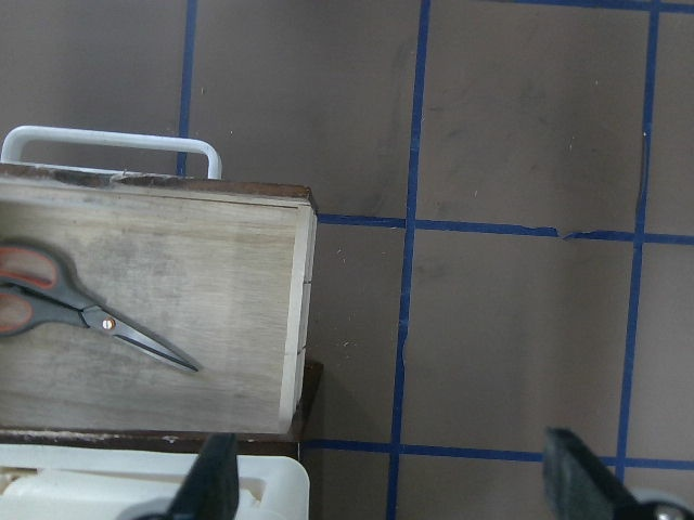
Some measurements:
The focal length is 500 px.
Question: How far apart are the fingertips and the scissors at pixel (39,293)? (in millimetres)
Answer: 365

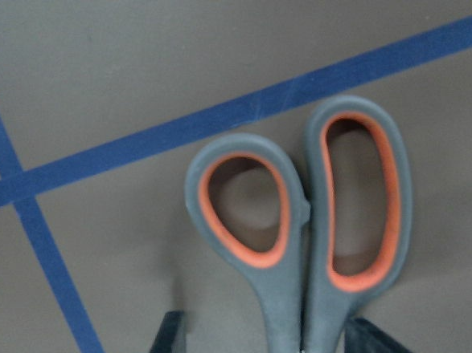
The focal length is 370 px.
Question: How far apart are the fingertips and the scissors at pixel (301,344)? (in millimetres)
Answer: 17

